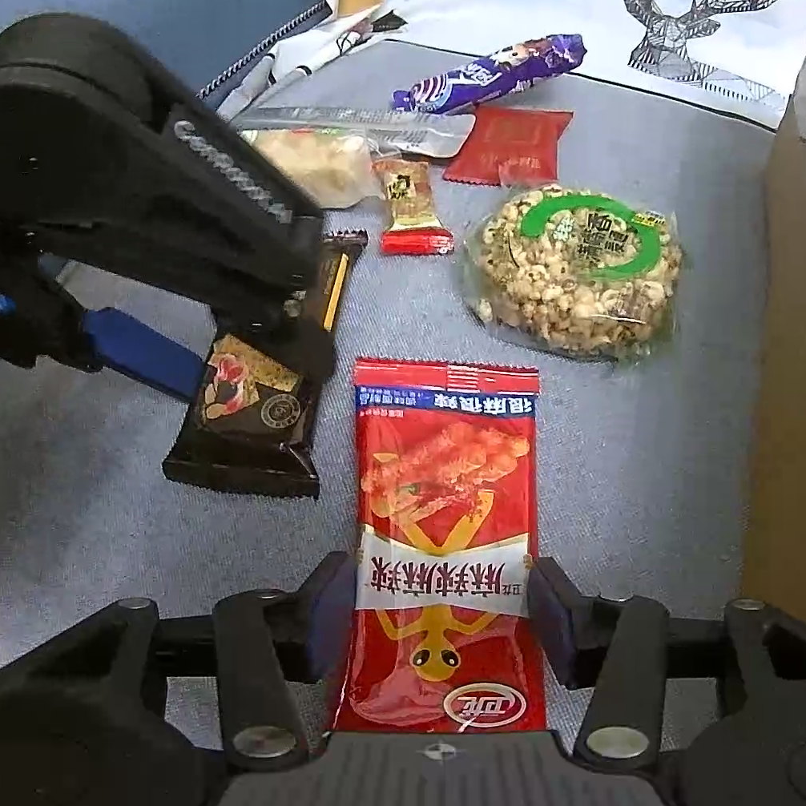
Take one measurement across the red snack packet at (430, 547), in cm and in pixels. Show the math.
Physical size ≈ 4.4 cm
Endpoints: (359, 545), (536, 551)
Size in pixels = sqrt((536 - 359)^2 + (551 - 545)^2) = 177 px
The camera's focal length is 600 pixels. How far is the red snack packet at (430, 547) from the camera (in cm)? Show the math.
Distance from the camera = focal length * physical size / size in pixels = 600 * 4.4 / 177 = 14.9 cm
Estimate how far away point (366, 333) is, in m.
0.23
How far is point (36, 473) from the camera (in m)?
0.20
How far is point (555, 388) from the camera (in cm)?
21.3
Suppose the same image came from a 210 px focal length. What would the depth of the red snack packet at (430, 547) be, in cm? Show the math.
Distance from the camera = focal length * physical size / size in pixels = 210 * 4.4 / 177 = 5.2 cm
